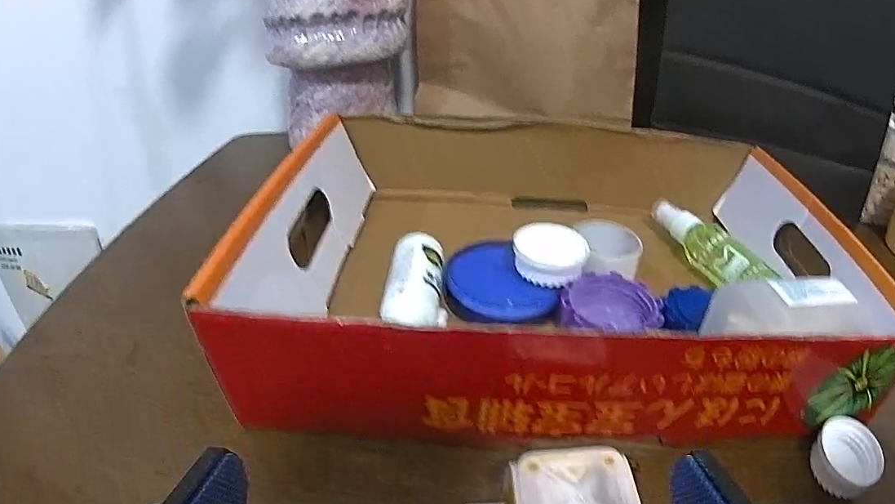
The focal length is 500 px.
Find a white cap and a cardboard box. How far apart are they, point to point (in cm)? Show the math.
White cap: at (548, 252), depth: about 25.9 cm
Cardboard box: at (299, 348), depth: about 16.8 cm
Difference in the image plane: about 11.1 cm
Depth difference = 25.9 - 16.8 = 9.1 cm
Distance = sqrt(difference in the image plane^2 + depth difference^2) = sqrt(11.1^2 + 9.1^2) = 14.4 cm
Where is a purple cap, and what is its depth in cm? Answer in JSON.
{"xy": [607, 304], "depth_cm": 24.7}
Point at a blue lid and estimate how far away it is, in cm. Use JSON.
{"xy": [485, 285], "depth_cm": 26.3}
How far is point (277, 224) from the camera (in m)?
0.233
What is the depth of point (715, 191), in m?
0.353
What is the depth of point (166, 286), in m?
0.287
